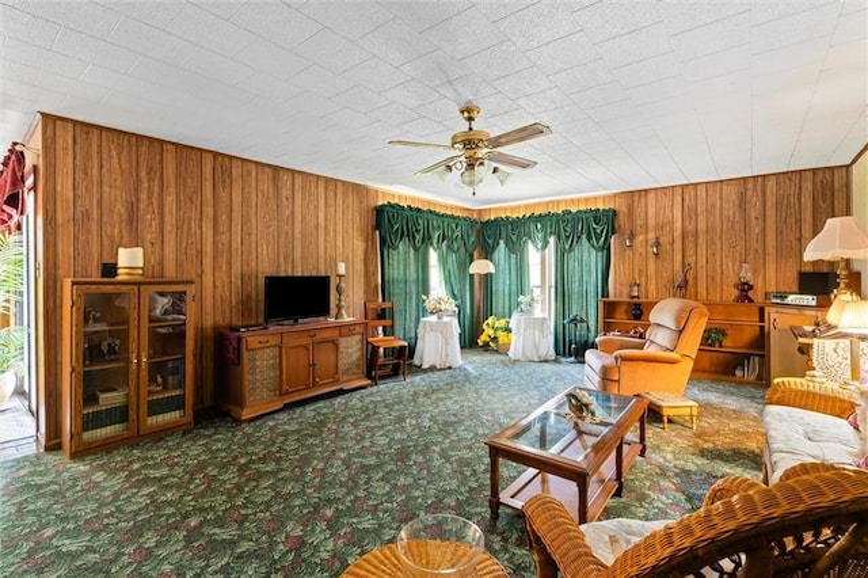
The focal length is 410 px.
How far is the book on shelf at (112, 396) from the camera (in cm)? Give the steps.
Edges: (97, 399), (128, 393)
Real size ≈ 24.8 cm
Size in the image = sqrt((128 - 97)^2 + (399 - 393)^2) = 32 px
Depth = focal length * real size / size in the image = 410 * 24.8 / 32 = 317.8 cm
